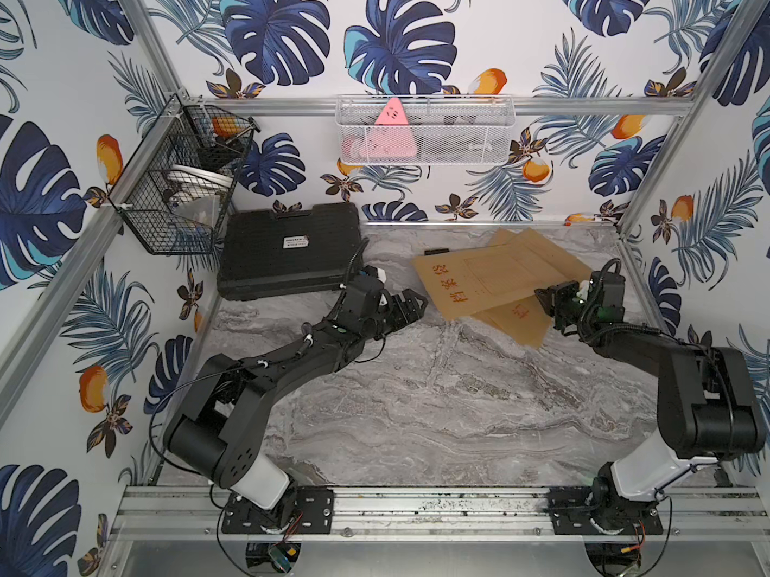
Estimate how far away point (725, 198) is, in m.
0.870
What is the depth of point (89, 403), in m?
0.694
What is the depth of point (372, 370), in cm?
94.7
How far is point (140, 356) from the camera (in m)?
0.836
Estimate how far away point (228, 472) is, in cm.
45.0
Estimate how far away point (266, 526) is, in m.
0.693
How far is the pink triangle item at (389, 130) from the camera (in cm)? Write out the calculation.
Endpoints: (389, 102), (389, 157)
Actual size ≈ 12.0 cm
Size in the image = 157 - 102 = 55 px
Focal length ≈ 410 px
Depth = focal length * actual size / size in the image = 410 * 12.0 / 55 = 89.5 cm
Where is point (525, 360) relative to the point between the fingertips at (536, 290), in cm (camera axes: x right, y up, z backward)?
-3.0, -16.8, 0.5
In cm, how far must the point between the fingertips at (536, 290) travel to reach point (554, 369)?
18.8
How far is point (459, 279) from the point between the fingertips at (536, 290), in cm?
18.9
